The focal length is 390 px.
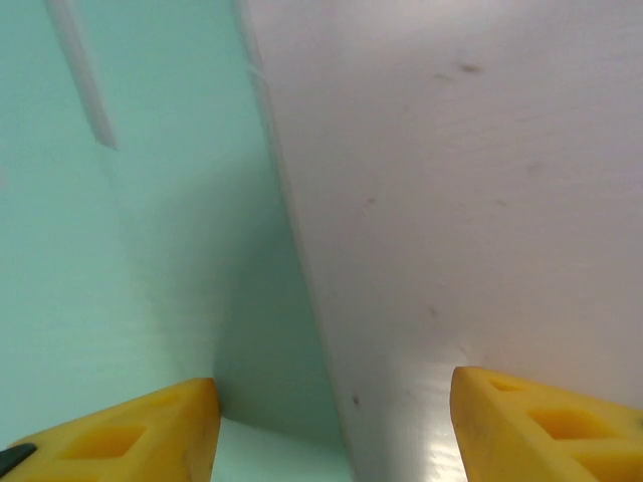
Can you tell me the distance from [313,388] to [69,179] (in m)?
0.100

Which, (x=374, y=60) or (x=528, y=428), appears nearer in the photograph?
(x=528, y=428)

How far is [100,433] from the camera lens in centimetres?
7.1

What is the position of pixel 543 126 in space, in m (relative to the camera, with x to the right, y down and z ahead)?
(0.047, -0.025, 0.084)

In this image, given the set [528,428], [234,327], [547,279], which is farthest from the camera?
[234,327]

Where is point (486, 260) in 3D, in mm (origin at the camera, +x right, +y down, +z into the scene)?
(38, 5, 90)

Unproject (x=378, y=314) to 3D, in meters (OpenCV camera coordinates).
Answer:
(0.014, 0.019, 0.101)

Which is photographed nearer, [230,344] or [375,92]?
[375,92]

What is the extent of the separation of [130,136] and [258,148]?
42mm

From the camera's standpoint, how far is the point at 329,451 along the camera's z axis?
0.112 m

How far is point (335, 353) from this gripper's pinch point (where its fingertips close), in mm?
14

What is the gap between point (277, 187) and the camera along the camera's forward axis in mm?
105

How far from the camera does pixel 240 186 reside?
108 mm

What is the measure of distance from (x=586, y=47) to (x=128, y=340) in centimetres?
14.4

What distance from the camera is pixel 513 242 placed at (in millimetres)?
88

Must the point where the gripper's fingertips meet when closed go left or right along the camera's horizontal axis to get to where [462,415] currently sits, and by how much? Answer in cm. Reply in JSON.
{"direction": "right", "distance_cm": 3.0}

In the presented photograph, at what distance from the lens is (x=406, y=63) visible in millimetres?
90

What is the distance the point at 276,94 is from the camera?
0.102 metres

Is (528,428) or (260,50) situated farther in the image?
(260,50)

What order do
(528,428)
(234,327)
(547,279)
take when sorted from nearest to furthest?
(528,428), (547,279), (234,327)

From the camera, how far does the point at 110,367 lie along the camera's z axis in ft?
0.423

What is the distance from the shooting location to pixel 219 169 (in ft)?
0.358

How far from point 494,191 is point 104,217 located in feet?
0.368

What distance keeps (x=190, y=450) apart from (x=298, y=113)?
0.080 metres

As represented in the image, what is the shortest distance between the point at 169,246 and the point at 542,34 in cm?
10.7

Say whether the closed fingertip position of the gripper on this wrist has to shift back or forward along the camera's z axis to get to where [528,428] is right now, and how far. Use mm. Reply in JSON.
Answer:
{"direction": "back", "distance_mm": 30}

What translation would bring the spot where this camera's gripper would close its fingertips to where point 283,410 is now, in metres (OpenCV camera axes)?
(-0.013, 0.014, 0.020)
